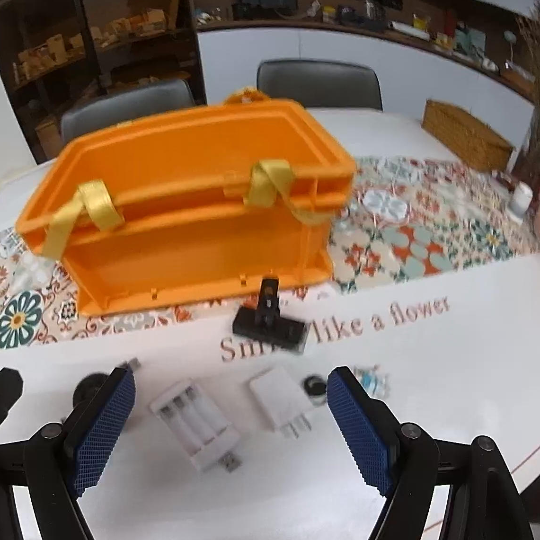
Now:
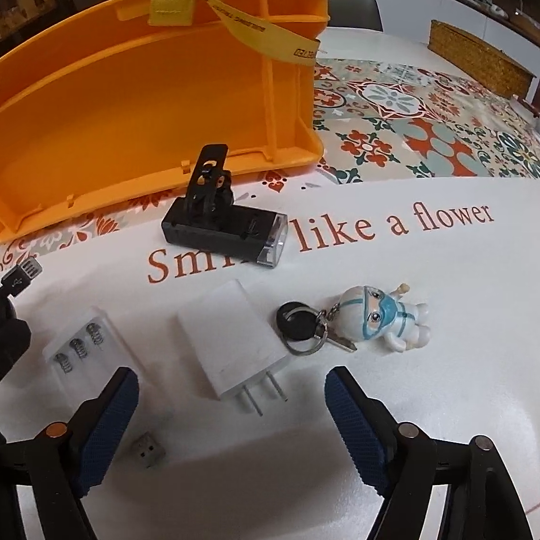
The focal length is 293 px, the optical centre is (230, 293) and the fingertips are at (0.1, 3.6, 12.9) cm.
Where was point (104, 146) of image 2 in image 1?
[189, 263]
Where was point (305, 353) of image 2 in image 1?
[321, 403]
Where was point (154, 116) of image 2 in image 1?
[228, 249]
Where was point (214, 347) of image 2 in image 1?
[273, 402]
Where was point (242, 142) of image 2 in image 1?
[281, 265]
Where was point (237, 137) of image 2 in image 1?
[278, 260]
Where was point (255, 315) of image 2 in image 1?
[295, 385]
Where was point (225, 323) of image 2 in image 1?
[278, 388]
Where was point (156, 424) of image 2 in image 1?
[234, 446]
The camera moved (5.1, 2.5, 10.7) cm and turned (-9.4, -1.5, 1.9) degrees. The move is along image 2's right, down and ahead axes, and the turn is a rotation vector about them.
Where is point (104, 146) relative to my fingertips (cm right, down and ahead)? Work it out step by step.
Same point in image 1: (189, 263)
Lens distortion: too large to triangulate
Depth by eye ~ 16.4 cm
Right of the camera ~ -8.4 cm
Down from the camera ~ -9.8 cm
From the fingertips = (right, down, depth) - fingertips = (-8.4, -9.8, 16.4) - (0.1, 3.6, 12.9) = (-8.5, -13.4, 3.5) cm
Between the fingers? no
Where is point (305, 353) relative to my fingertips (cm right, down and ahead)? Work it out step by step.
Same point in image 1: (321, 403)
Lens distortion: too large to triangulate
Depth by eye ~ 14.1 cm
Right of the camera = (x - centre x) * depth / focal length = (305 - 230) * 14.1 / 293 = 3.6 cm
Down from the camera = (y - centre y) * depth / focal length = (353 - 293) * 14.1 / 293 = 2.9 cm
From the fingertips = (right, down, depth) - fingertips = (3.6, 2.9, 14.1) - (0.1, 3.6, 12.9) = (3.5, -0.7, 1.2) cm
Between the fingers? maybe
